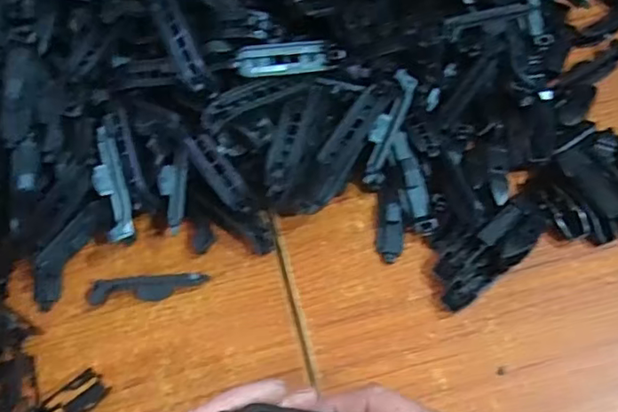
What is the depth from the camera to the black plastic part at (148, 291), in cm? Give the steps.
Edge pixels: (87, 291), (206, 282)
True span parallel to the image plane ≈ 7.8 cm
Span in the image = √((206 - 87)² + (291 - 282)²) = 119 px
Focal length ≈ 580 px
Depth = focal length × true span / span in the image = 580 × 7.8 / 119 = 38.0 cm
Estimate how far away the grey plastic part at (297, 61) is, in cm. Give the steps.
Edge pixels: (233, 63), (346, 54)
True span parallel to the image plane ≈ 7.1 cm
Span in the image = √((346 - 233)² + (63 - 54)²) = 113 px
Depth = focal length × true span / span in the image = 580 × 7.1 / 113 = 36.4 cm
